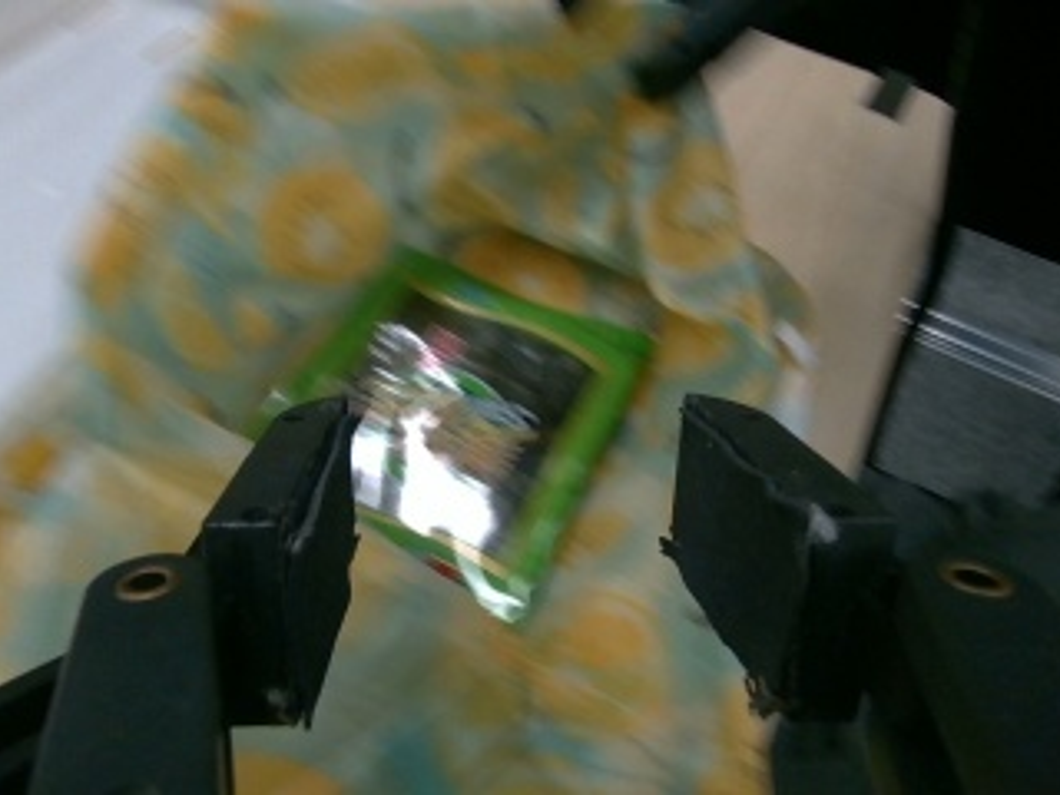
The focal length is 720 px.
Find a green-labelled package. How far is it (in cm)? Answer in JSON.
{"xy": [488, 375], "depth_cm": 26.7}
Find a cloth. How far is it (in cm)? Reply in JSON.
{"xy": [478, 187], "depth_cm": 27.0}
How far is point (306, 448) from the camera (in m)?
0.084
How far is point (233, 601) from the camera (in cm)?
7.0
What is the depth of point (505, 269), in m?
0.296
